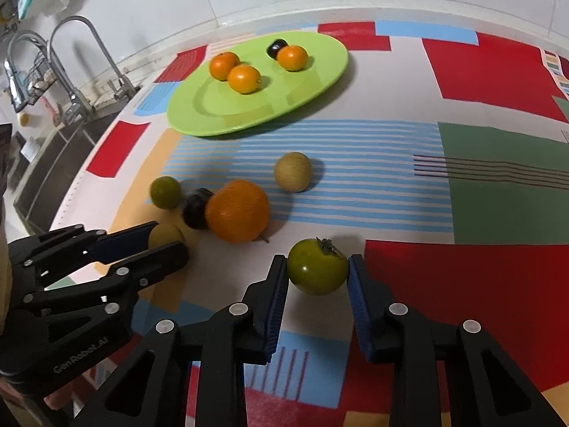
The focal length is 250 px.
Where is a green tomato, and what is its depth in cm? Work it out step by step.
Pixel: (317, 267)
Edge pixels: (295, 244), (336, 289)
Apparent size = √((336 − 295)² + (289 − 244)²) = 61 px
True size ≈ 2.8 cm
Distance from the camera = focal length × true size ÷ apparent size = 250 × 2.8 ÷ 61 = 11.5 cm
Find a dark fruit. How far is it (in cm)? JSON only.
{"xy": [192, 213], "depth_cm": 14.9}
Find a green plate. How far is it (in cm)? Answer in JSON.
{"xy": [204, 106], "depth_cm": 25.3}
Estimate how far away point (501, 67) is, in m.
0.228
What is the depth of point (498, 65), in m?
0.230
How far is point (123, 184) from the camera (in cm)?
21.7
